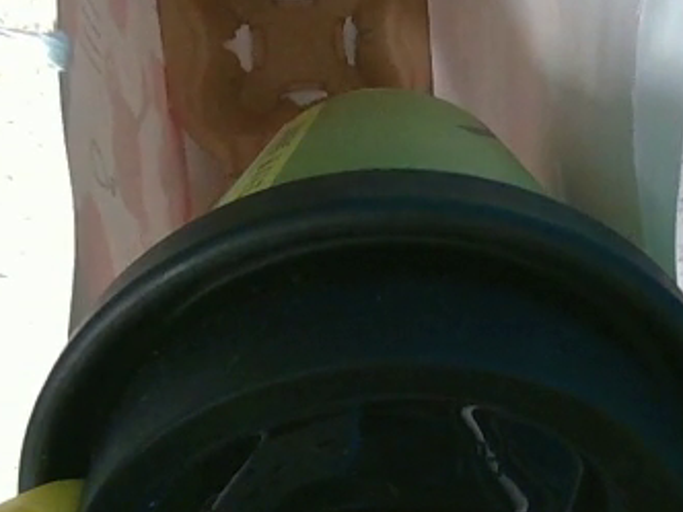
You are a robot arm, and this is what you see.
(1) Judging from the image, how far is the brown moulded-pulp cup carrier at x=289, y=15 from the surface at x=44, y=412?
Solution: around 28.1cm
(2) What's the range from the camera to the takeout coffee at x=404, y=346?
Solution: around 7.2cm
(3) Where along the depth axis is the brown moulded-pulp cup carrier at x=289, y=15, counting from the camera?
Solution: around 34.4cm
